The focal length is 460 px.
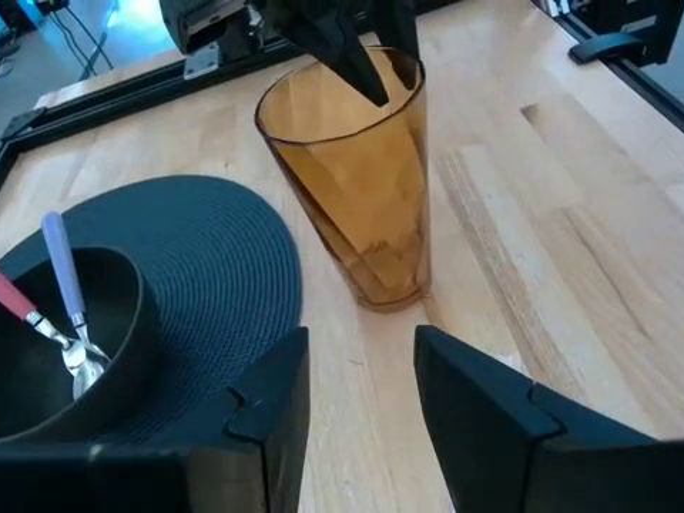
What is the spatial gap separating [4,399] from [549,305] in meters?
0.370

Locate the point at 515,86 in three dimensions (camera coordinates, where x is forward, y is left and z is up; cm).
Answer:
(45.2, -16.5, 16.3)

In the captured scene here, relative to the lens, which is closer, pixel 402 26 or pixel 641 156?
pixel 402 26

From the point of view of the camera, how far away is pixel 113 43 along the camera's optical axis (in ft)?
10.514

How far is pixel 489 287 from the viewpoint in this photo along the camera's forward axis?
31.8 cm

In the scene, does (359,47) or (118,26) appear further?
(118,26)

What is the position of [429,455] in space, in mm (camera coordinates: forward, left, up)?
(258, -48, -111)

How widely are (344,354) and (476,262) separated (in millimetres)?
114

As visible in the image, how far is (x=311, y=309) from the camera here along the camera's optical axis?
13.41 inches

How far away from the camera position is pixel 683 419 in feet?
0.794

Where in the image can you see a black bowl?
(127, 328)

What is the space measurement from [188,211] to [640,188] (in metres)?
0.379

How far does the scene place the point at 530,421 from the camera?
0.211 ft

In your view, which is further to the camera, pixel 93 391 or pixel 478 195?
pixel 478 195

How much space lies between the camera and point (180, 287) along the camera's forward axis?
1.261 ft

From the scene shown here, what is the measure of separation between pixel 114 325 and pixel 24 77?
3.977 metres

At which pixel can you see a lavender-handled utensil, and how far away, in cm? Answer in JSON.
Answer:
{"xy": [63, 271], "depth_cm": 32.1}

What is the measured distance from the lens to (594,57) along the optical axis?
17.51 inches

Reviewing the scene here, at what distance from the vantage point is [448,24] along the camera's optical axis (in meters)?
0.557
